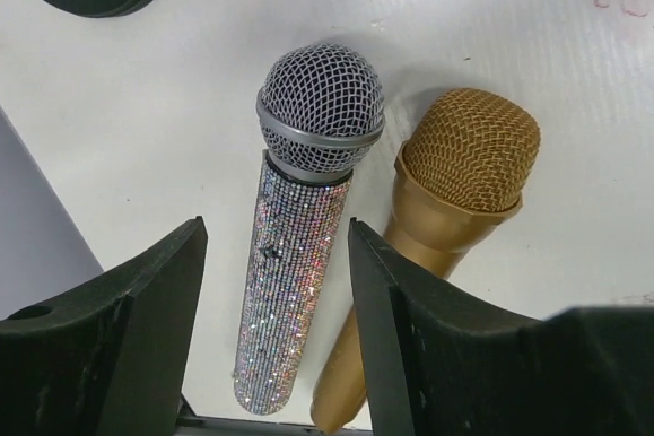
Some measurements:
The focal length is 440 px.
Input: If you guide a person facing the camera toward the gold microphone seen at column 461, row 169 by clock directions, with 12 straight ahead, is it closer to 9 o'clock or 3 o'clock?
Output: 9 o'clock
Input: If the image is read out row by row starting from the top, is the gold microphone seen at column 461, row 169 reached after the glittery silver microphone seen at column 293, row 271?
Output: no
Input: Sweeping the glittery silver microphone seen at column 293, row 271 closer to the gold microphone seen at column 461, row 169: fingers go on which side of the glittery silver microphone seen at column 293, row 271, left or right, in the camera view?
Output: left
